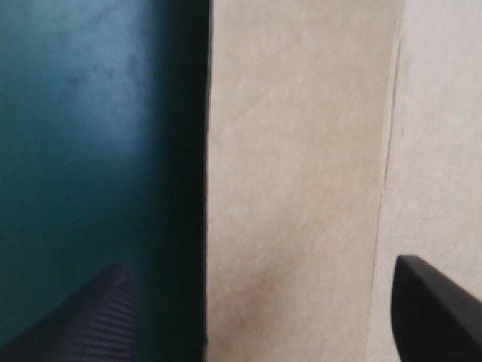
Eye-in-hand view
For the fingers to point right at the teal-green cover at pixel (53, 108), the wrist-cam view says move up.
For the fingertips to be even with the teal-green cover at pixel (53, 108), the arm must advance 1.7 in.
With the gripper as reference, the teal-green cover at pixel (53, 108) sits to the left.
